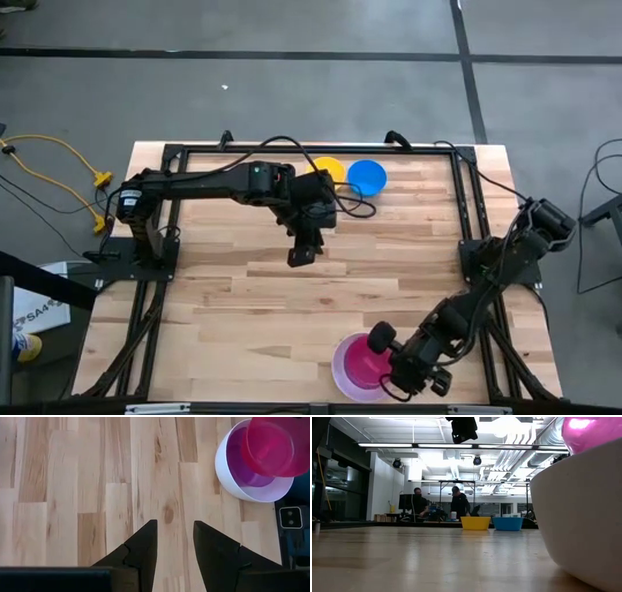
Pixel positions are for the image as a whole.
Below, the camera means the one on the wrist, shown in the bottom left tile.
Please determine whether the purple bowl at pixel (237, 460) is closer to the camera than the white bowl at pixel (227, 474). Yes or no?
no
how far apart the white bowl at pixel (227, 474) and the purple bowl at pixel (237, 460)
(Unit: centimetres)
approx. 7.9 centimetres
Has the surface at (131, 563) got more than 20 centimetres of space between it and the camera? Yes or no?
no
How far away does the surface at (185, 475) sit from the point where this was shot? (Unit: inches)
approx. 14.2 inches
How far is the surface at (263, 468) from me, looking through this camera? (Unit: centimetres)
approx. 30.5 centimetres
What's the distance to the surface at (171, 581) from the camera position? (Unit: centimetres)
approx. 33.2 centimetres
